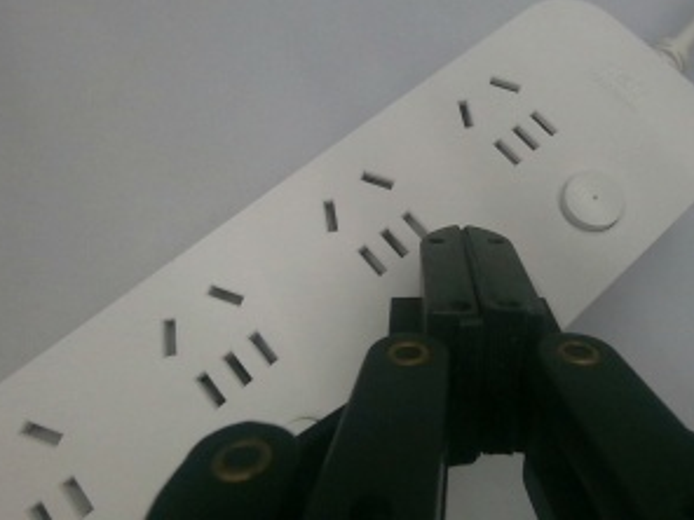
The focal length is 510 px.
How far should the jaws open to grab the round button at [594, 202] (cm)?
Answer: 1.5
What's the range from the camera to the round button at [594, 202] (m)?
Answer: 0.118
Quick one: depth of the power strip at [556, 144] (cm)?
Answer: 12.4
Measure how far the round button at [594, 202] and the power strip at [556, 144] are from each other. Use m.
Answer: 0.017
